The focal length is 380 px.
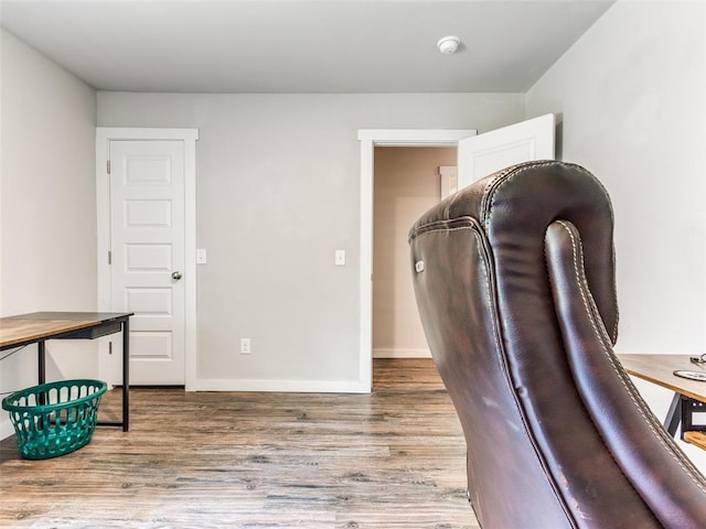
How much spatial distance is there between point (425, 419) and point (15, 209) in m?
2.73

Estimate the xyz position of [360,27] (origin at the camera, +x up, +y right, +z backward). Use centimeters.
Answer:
(128, 4, -204)

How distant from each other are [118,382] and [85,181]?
156cm

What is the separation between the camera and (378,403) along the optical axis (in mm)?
2707

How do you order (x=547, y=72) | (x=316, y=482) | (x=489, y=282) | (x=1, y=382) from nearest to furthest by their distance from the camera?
(x=489, y=282), (x=316, y=482), (x=1, y=382), (x=547, y=72)

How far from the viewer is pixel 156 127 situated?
114 inches

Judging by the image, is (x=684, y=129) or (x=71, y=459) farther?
(x=71, y=459)

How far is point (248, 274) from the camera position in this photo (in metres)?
2.94

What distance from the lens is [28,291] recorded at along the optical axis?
2271mm

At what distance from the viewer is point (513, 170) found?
0.41 m

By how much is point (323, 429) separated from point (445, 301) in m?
2.02

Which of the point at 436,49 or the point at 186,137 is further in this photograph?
the point at 186,137

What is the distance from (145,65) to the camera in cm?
247

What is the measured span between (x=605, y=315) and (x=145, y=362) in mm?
3239

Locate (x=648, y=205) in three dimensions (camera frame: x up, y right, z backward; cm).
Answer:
(25, 127, -164)

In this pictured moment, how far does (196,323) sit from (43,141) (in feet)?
5.02

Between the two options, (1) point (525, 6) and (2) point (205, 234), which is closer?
(1) point (525, 6)

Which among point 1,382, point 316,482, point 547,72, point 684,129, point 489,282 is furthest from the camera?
point 547,72

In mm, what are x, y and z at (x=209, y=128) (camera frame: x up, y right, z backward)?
(1041, -1100, -2908)

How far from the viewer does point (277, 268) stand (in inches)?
116

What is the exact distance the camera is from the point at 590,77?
2.04m

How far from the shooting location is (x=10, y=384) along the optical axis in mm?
2135

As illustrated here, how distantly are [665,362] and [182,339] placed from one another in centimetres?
290
